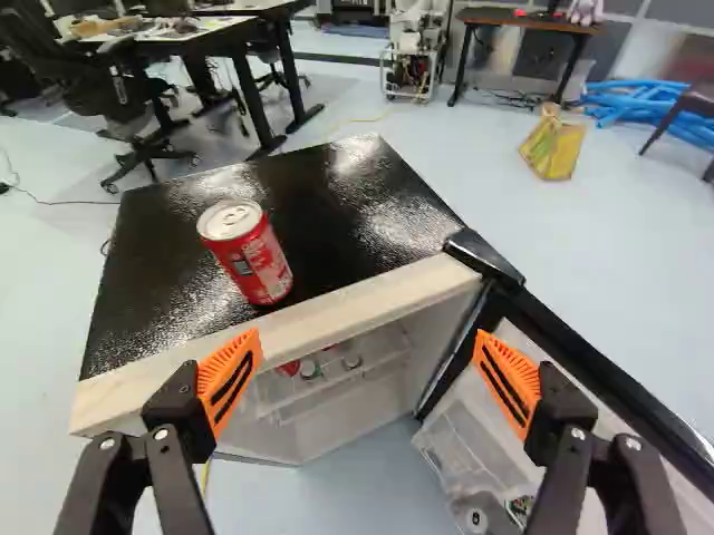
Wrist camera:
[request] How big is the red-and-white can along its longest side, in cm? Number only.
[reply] 11.3
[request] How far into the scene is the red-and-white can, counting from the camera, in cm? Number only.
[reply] 23.0
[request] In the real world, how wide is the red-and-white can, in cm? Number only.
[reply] 5.4
